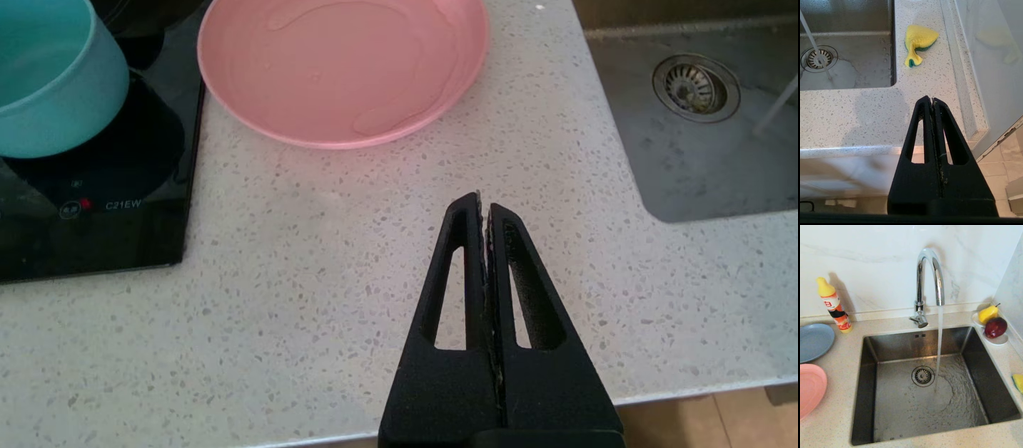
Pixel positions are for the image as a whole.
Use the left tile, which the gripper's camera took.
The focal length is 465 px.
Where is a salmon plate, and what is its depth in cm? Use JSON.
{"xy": [344, 51], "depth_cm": 35.5}
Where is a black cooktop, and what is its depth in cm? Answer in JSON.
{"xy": [91, 213], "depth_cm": 29.2}
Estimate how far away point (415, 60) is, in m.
0.351
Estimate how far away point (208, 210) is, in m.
0.301
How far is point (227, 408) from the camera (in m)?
0.249
